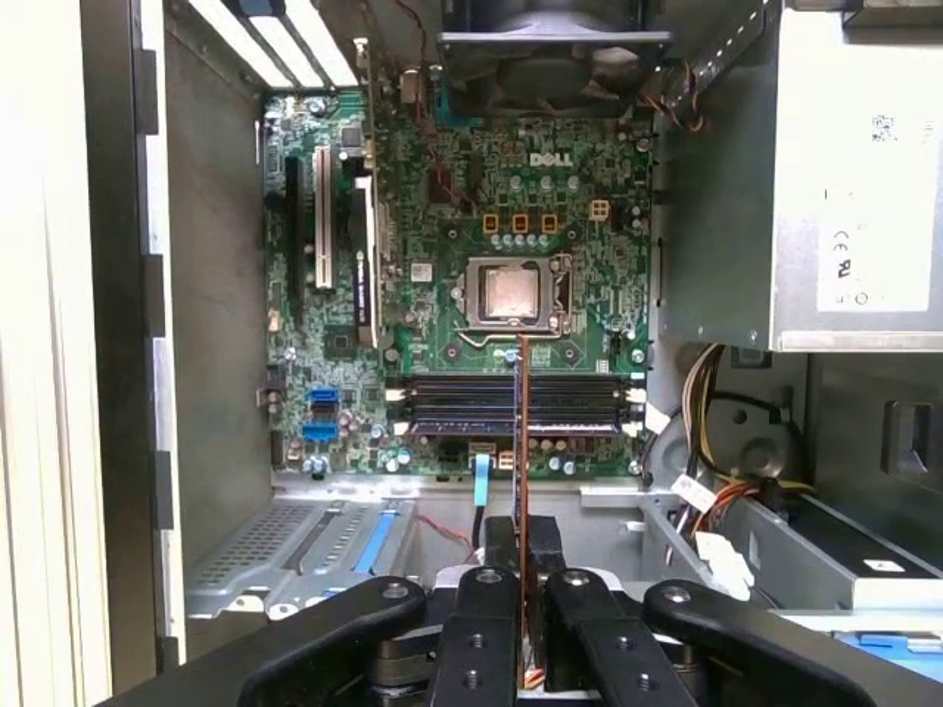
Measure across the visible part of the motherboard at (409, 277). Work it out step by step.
Real size ~ 24.2 cm
Endpoints: (267, 276), (647, 280)
Size in the image = sqrt((647 - 267)**2 + (280 - 276)**2) = 380 px
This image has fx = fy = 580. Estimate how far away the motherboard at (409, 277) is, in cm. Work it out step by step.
Distance = focal length * real size / size in the image = 580 * 24.2 / 380 = 36.9 cm
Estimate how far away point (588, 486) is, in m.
0.390
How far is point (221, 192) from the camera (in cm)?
31.8
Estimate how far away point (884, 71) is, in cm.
21.8
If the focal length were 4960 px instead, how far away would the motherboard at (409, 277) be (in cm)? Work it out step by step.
Distance = focal length * real size / size in the image = 4960 * 24.2 / 380 = 315.9 cm
